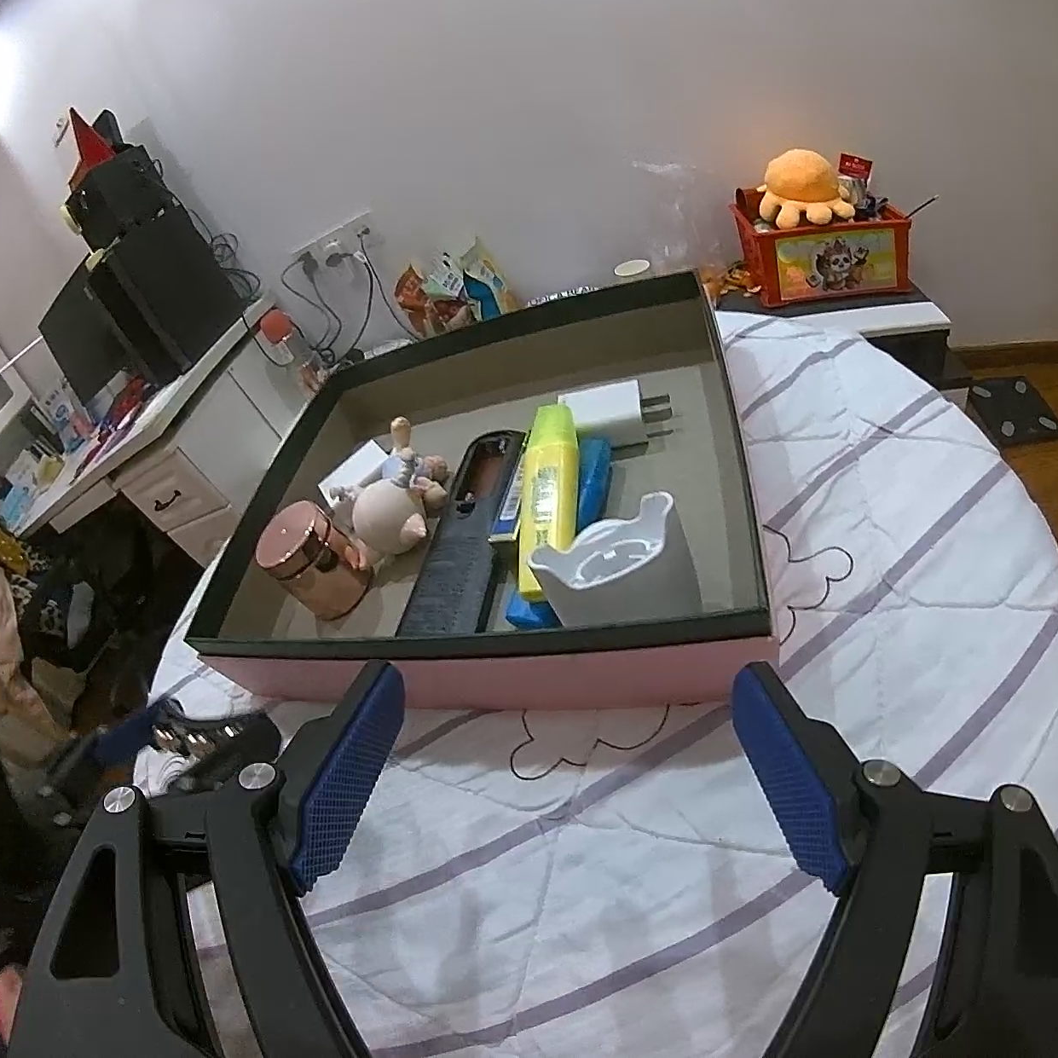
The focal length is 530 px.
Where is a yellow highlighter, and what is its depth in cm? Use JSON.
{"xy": [553, 448], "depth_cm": 24.6}
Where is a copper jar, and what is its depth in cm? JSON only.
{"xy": [311, 559], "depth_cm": 24.5}
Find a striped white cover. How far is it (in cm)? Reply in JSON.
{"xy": [543, 890], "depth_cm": 15.6}
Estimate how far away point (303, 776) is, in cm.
7.3
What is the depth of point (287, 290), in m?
1.115
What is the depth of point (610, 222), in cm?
99.3
